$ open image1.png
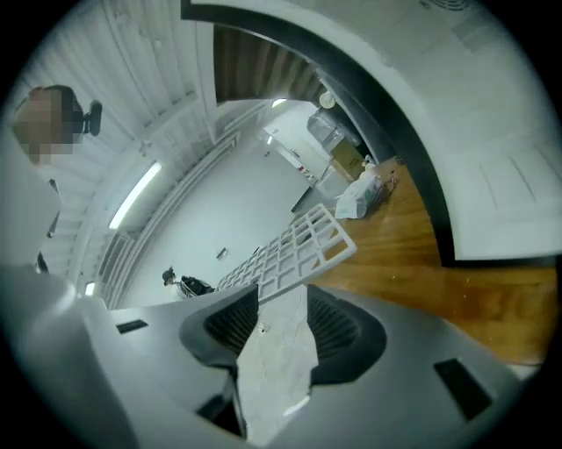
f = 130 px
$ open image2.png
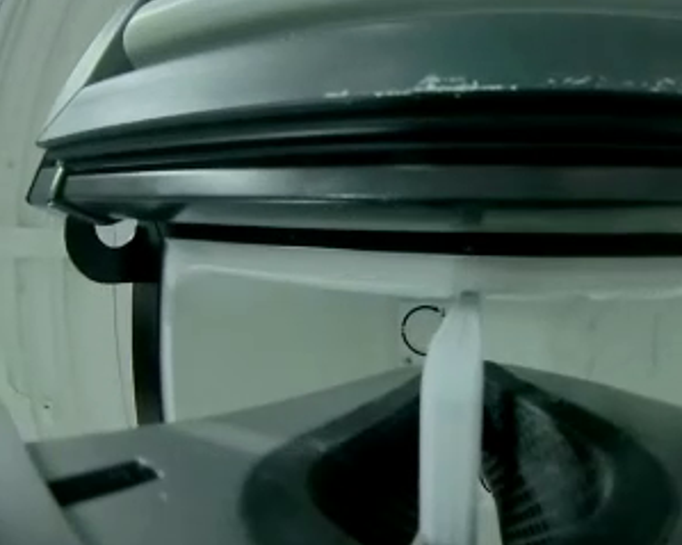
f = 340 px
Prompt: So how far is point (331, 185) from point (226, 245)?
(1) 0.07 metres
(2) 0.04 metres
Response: 1

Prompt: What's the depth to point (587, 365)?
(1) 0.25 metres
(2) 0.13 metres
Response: 1

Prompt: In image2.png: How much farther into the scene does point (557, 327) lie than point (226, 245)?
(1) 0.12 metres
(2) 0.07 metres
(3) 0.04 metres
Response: 1

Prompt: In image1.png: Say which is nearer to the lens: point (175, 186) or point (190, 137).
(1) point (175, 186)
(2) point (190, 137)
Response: 2

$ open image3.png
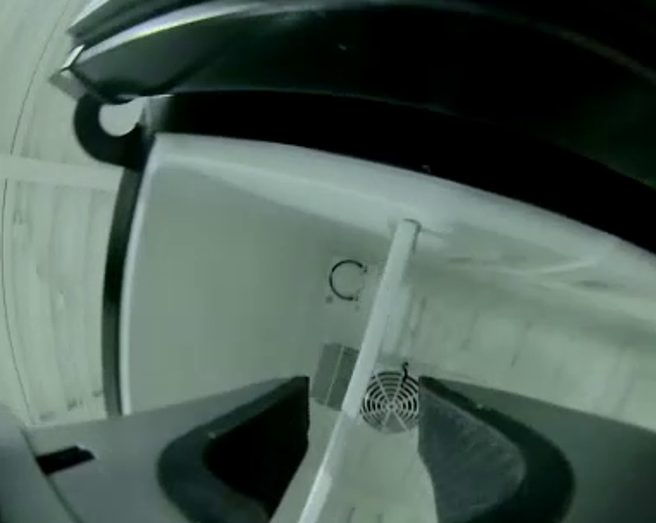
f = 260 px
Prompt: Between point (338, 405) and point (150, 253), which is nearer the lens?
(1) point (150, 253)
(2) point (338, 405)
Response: 1

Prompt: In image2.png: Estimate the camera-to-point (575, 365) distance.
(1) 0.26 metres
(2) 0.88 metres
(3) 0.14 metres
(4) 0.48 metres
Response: 1

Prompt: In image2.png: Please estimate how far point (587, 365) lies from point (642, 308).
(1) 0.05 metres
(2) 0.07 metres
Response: 2

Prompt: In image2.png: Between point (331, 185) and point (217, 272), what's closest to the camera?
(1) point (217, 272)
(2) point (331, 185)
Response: 2

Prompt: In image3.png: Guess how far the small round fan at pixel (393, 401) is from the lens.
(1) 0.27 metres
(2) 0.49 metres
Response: 1

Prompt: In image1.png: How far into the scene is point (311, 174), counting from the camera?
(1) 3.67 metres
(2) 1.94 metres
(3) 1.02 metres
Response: 1

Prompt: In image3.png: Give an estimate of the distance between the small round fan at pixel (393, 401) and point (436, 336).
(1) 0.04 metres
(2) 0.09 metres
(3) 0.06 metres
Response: 2

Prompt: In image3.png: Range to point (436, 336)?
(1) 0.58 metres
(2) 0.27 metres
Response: 2

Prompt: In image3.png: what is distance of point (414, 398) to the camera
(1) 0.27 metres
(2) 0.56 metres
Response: 1

